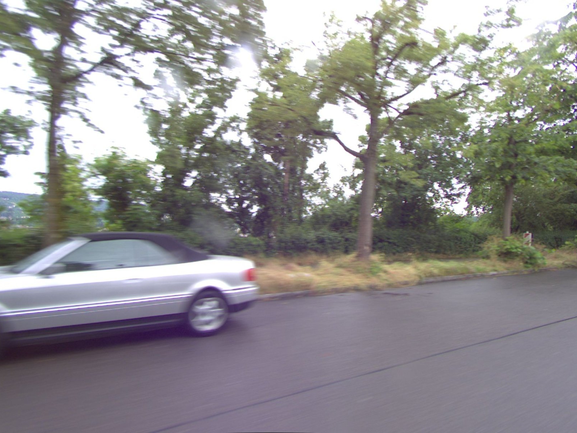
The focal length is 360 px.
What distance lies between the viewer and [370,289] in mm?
8886

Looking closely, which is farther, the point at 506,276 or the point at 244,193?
the point at 244,193

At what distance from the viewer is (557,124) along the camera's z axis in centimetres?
1309

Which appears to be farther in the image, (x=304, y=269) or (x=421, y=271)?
(x=421, y=271)

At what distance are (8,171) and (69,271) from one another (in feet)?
54.0

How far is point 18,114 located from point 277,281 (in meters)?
14.8

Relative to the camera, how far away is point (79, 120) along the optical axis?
25.7 ft

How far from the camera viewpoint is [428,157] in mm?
16508

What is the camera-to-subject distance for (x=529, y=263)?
44.9ft

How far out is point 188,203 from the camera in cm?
1182

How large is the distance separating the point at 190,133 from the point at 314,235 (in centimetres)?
590

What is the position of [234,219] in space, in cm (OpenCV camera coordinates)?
(-272, 15, 1778)

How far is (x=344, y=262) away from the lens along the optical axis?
991cm

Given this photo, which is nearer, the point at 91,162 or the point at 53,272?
the point at 53,272

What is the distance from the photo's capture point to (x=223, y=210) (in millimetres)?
17050

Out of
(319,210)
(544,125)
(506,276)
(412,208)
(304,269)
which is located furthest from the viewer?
(412,208)

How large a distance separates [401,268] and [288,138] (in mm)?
4916

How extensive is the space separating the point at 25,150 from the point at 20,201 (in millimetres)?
2970

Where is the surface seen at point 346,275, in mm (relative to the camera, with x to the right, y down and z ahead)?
(1458, 1440, 9106)

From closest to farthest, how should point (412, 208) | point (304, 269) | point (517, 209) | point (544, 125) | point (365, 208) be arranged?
1. point (304, 269)
2. point (365, 208)
3. point (544, 125)
4. point (412, 208)
5. point (517, 209)

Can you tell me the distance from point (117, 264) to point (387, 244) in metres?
13.5

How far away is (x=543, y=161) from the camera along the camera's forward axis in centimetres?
1408

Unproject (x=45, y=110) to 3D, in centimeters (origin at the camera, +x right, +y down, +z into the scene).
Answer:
(-426, -179, 606)
